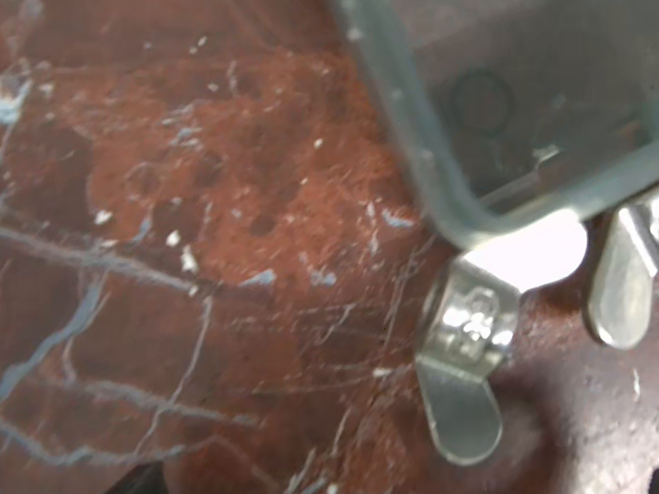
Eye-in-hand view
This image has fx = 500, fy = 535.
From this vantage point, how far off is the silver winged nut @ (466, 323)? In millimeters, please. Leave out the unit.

96

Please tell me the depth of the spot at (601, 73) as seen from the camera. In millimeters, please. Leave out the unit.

112

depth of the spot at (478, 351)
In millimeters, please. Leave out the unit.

97

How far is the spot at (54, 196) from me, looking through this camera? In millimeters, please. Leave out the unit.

120

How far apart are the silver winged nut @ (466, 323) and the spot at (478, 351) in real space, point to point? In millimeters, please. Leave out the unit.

6

